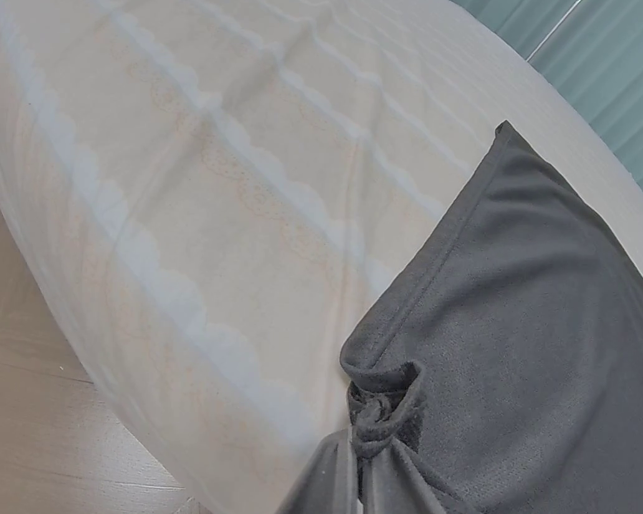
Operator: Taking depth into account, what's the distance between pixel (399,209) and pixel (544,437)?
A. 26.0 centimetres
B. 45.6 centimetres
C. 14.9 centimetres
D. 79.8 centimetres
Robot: C.
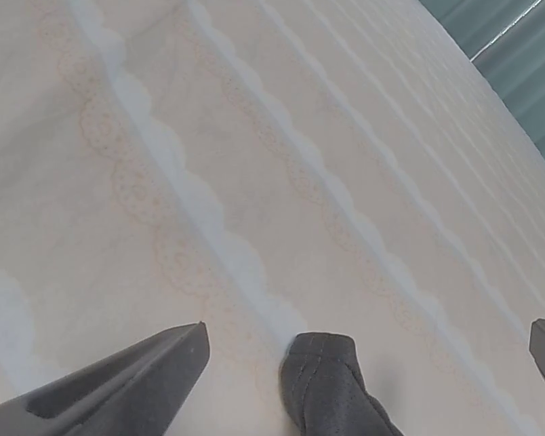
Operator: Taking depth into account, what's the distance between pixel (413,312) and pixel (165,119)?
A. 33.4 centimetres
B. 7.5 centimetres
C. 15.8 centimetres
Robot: C.
